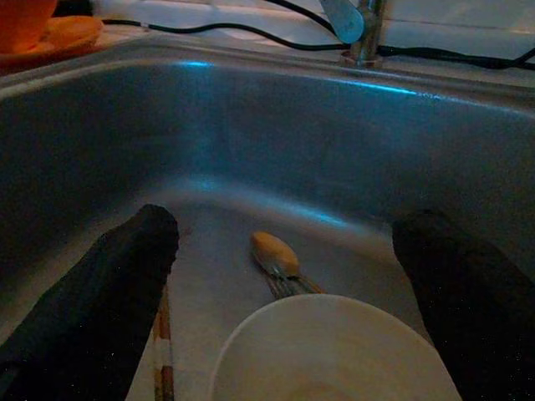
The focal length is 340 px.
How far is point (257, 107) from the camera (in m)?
0.372
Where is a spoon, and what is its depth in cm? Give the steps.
Pixel: (272, 252)
Endpoints: (275, 276), (296, 255)
Span in pixels = √((296 − 275)² + (276 − 255)²) = 30 px
Actual span ≈ 3.3 cm
Depth = focal length × actual span / span in pixels = 340 × 3.3 / 30 = 37.4 cm
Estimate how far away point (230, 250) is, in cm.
37.5
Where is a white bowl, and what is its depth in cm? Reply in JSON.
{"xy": [318, 347], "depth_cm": 27.0}
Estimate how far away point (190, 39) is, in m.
0.422
